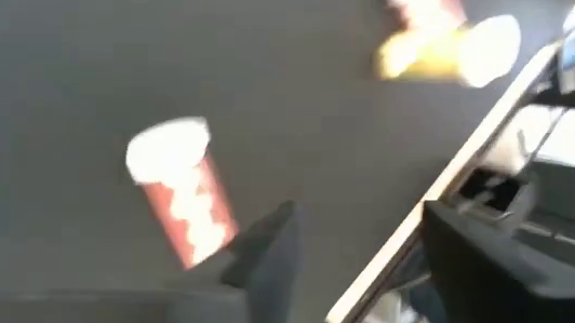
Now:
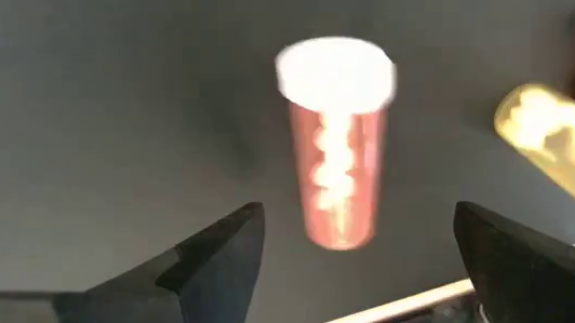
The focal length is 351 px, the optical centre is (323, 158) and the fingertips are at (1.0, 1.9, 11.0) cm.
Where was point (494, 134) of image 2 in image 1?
[379, 77]
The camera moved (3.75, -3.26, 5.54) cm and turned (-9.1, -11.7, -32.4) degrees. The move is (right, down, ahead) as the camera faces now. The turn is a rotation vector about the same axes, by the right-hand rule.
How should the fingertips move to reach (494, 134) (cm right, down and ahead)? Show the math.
In image 1: (379, 77)
Lens distortion: small
With the camera's turn undone = (379, 77) rotated by (9.1, 11.7, 32.4) degrees = (513, 80)
Parallax in y = 80 − 134 = -54 px
Pixels from centre = 80 − 158 = -78 px
Depth = (focal length × move down − pixels from centre × move ahead) ÷ parallax = (351 × (-3.26) − (-78) × 5.54) ÷ (-54) = (-1144.26 − (-432.12)) ÷ (-54) = -712.14 ÷ (-54) = 13.2 cm
Right of the camera = (x − centre x) × depth ÷ focal length = (494 − 323) × 13.2 ÷ 351 = 6.4 cm
Down from the camera = (y − centre y) × depth ÷ focal length = (134 − 158) × 13.2 ÷ 351 = -0.9 cm
From the fingertips = (right, down, depth) − fingertips = (6.4, -0.9, 13.2) − (1.0, 1.9, 11.0) = (5.4, -2.8, 2.2) cm
Would closing now pinch that exact spot? no
